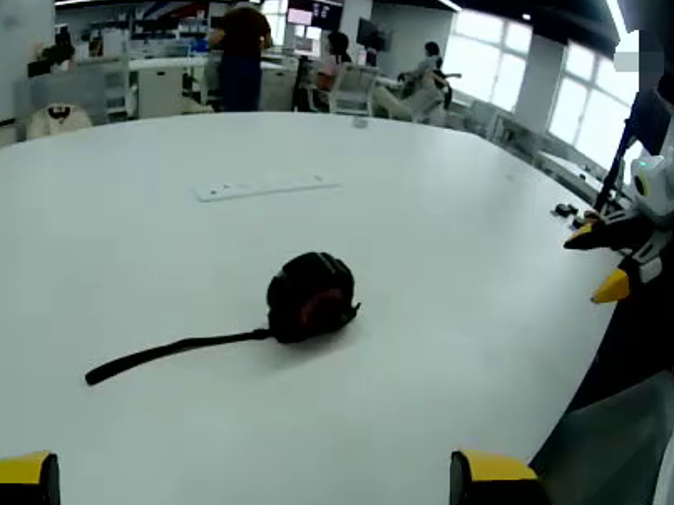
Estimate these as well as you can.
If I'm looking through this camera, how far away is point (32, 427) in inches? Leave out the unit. 7.4
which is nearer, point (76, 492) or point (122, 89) point (76, 492)
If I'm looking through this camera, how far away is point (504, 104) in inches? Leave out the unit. 201.6
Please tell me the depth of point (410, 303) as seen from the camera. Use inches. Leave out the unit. 17.8
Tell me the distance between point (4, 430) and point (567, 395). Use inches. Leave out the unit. 25.1
